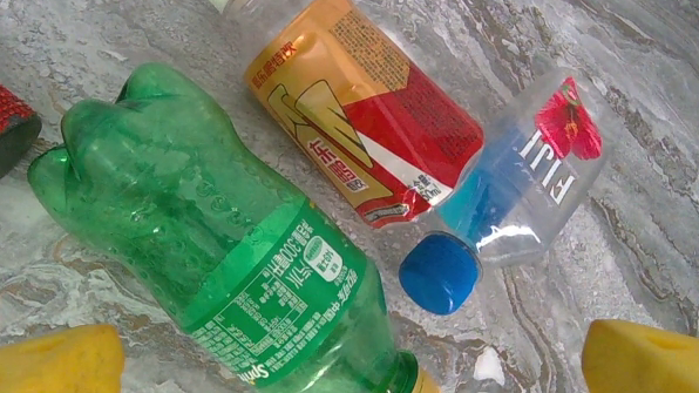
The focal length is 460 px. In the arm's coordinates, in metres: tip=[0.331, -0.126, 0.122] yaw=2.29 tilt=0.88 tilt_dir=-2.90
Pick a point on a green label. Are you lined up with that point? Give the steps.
Green label: at (292, 300)
Going straight down, the gripper lands at: (266, 340)
Gap right in the image ≈ 0.006 m
Gap up in the image ≈ 0.011 m
Image right, in the arm's axes = (cos(yaw), sin(yaw)) = (cos(2.29), sin(2.29)) = (-0.659, 0.752)
Image up, in the arm's axes = (-sin(yaw), cos(yaw)) = (-0.752, -0.659)
Move = gap right · image right + gap up · image up = 0.006 · (-0.659, 0.752) + 0.011 · (-0.752, -0.659) = (-0.012, -0.003) m
Target = tip + move = (0.331, -0.126) + (-0.012, -0.003) = (0.319, -0.129) m
Length of the move = √((-0.012)² + (-0.003)²) = 0.012 m
Lined up (within 0.02 m)? 0.012 < 0.02, so yes
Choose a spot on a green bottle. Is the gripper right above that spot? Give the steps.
Green bottle: at (154, 180)
Going straight down, the gripper lands at: (266, 340)
Gap right in the image ≈ -0.036 m
Gap up in the image ≈ 0.044 m
Image right, in the arm's axes = (cos(yaw), sin(yaw)) = (cos(2.29), sin(2.29)) = (-0.659, 0.752)
Image up, in the arm's axes = (-sin(yaw), cos(yaw)) = (-0.752, -0.659)
Move = gap right · image right + gap up · image up = -0.036 · (-0.659, 0.752) + 0.044 · (-0.752, -0.659) = (-0.009, -0.056) m
Target = tip + move = (0.331, -0.126) + (-0.009, -0.056) = (0.322, -0.182) m
Length of the move = √((-0.009)² + (-0.056)²) = 0.057 m
Lined up (within 0.02 m)? 0.057 ≥ 0.02, so no
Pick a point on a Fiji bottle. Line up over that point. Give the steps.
Fiji bottle: at (544, 151)
Going straight down, the gripper lands at: (266, 340)
Gap right in the image ≈ 0.134 m
Gap up in the image ≈ 0.081 m
Image right, in the arm's axes = (cos(yaw), sin(yaw)) = (cos(2.29), sin(2.29)) = (-0.659, 0.752)
Image up, in the arm's axes = (-sin(yaw), cos(yaw)) = (-0.752, -0.659)
Move = gap right · image right + gap up · image up = 0.134 · (-0.659, 0.752) + 0.081 · (-0.752, -0.659) = (-0.149, 0.047) m
Target = tip + move = (0.331, -0.126) + (-0.149, 0.047) = (0.182, -0.079) m
Length of the move = √((-0.149)² + 0.047²) = 0.156 m
Lined up already (within 0.02 m)? 0.156 ≥ 0.02, so no
